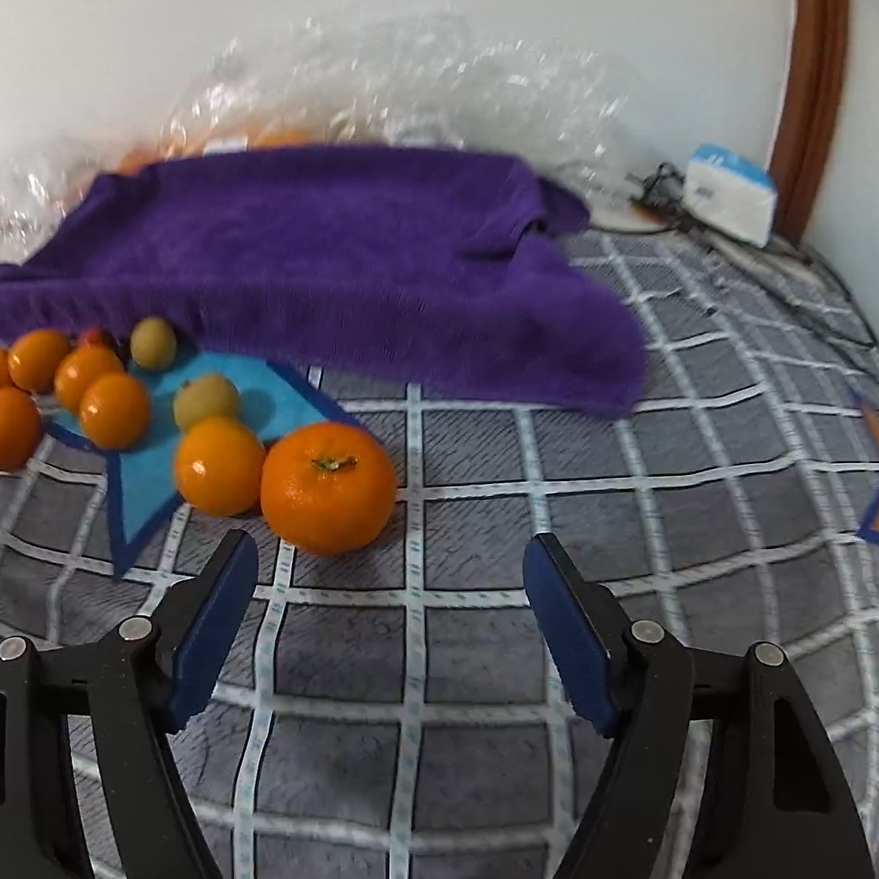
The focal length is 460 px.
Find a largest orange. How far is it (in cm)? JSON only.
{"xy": [327, 486], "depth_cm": 12.6}
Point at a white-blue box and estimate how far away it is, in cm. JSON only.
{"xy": [733, 189], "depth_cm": 27.2}
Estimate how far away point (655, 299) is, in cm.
21.9
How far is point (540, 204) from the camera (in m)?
0.232
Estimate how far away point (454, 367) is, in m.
0.179
